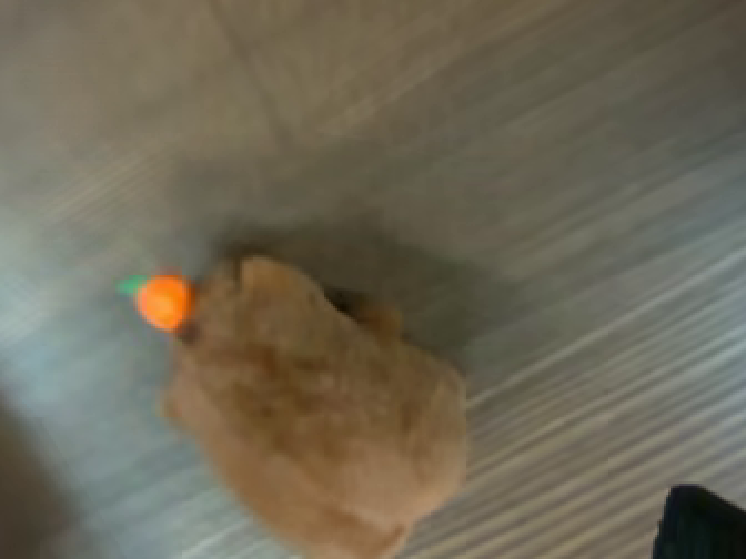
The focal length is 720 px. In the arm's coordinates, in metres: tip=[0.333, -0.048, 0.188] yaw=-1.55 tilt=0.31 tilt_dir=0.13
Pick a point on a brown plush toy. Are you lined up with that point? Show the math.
Brown plush toy: at (316, 404)
Going straight down, the gripper lands at: (338, 273)
Gap right in the picture: about -0.006 m
Gap up in the picture: about -0.027 m
Picture right, in the arm's axes = (cos(yaw), sin(yaw)) = (cos(-1.55), sin(-1.55)) = (0.021, -1.000)
Picture up, in the arm's axes = (-sin(yaw), cos(yaw)) = (1.000, 0.021)
Move = gap right * picture right + gap up * picture up = -0.006 * (0.021, -1.000) + (-0.027) * (1.000, 0.021) = (-0.027, 0.005) m
Target = tip + move = (0.333, -0.048) + (-0.027, 0.005) = (0.306, -0.043) m
Distance to move = sqrt((-0.027)^2 + 0.005^2) = 0.027 m
Lined up (within 0.02 m)? 0.027 >= 0.02, so no
